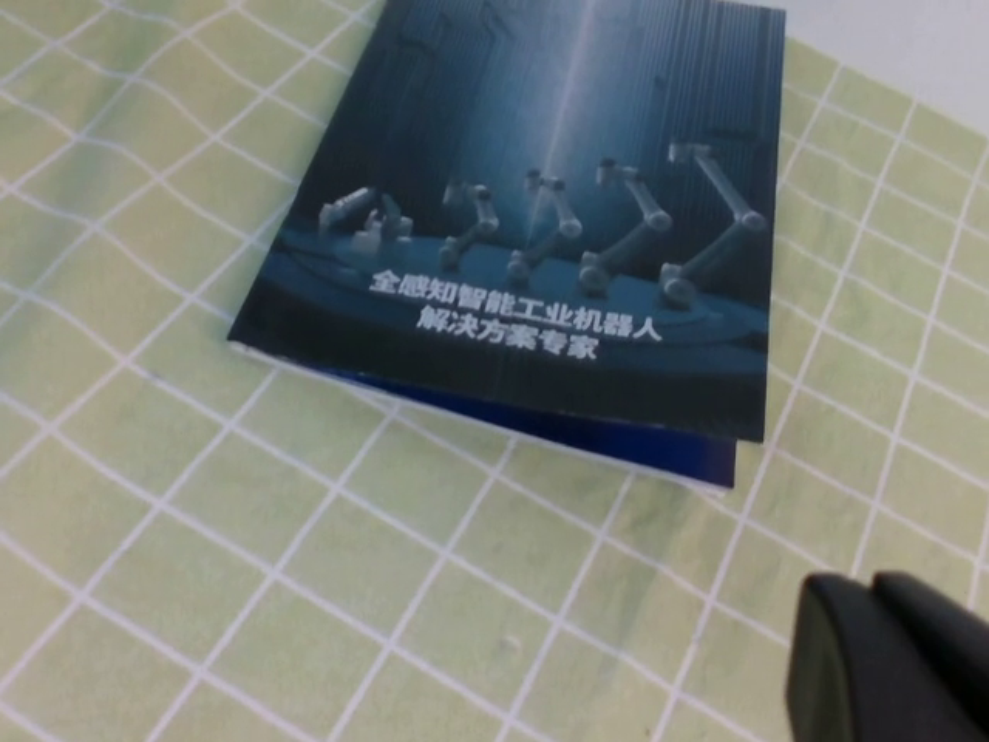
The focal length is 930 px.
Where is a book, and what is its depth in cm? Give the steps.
Pixel: (523, 240)
Edge pixels: (324, 138), (771, 253)
Span in the image = sqrt((771 - 324)**2 + (253 - 138)**2) = 462 px
Real span ~ 22.0 cm
Distance from the camera = focal length * real span / span in the image = 930 * 22.0 / 462 = 44.3 cm
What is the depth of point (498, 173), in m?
0.449
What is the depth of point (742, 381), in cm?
40.8
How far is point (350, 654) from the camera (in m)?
0.329
